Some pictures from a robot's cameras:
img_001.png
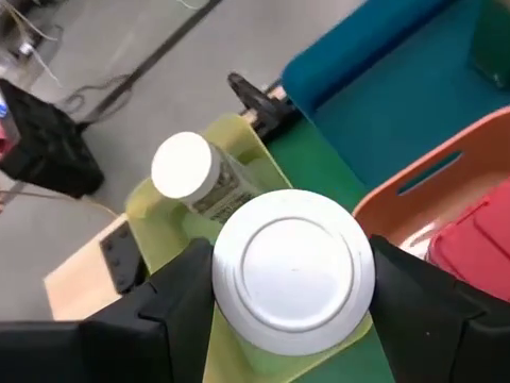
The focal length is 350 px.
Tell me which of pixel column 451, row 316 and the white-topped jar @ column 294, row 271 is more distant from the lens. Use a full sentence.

Between the white-topped jar @ column 294, row 271 and pixel column 451, row 316, the one that lies farther from the camera is the white-topped jar @ column 294, row 271.

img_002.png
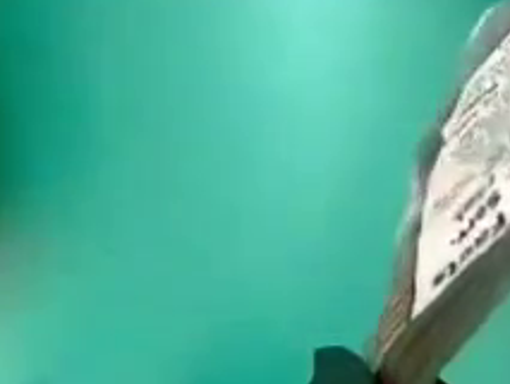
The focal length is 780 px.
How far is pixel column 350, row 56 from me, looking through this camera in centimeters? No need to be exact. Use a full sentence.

Measured from the camera, pixel column 350, row 56 is 23 cm away.

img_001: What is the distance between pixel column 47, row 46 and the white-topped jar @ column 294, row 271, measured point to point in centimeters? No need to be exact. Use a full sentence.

A string stretched from pixel column 47, row 46 to the white-topped jar @ column 294, row 271 would measure 260 cm.

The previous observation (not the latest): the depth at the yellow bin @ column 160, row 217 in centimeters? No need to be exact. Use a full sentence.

In camera coordinates, the yellow bin @ column 160, row 217 has a depth of 31 cm.

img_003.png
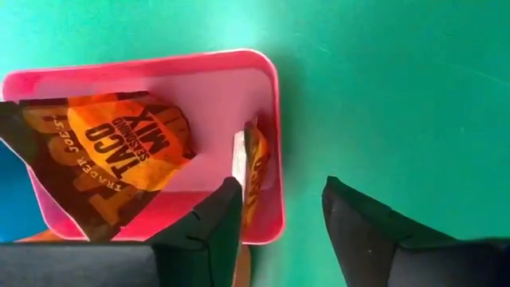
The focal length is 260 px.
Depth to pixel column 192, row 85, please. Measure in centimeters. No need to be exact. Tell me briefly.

Pixel column 192, row 85 sits 22 cm from the camera.

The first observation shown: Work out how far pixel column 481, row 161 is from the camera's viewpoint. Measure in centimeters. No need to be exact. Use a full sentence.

Measured from the camera, pixel column 481, row 161 is 22 cm away.

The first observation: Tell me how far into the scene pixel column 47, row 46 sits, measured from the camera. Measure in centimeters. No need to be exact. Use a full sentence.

The picture puts pixel column 47, row 46 at a depth of 214 cm.

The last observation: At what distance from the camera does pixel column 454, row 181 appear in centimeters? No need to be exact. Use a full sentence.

In camera coordinates, pixel column 454, row 181 has a depth of 22 cm.

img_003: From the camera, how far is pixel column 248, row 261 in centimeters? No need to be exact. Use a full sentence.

In camera coordinates, pixel column 248, row 261 has a depth of 24 cm.

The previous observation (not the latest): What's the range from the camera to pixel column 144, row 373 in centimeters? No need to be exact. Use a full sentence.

The range from the camera to pixel column 144, row 373 is 31 cm.

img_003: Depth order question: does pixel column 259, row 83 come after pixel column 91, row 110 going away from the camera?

yep

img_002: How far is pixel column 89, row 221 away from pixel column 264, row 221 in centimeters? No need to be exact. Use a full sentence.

The distance of pixel column 89, row 221 from pixel column 264, row 221 is about 7 cm.

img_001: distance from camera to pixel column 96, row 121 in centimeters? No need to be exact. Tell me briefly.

The depth at pixel column 96, row 121 is 176 cm.

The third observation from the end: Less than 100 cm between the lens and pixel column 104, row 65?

nope

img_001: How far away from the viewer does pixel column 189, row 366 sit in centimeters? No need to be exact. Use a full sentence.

By my estimate, pixel column 189, row 366 is 8 cm from the camera.

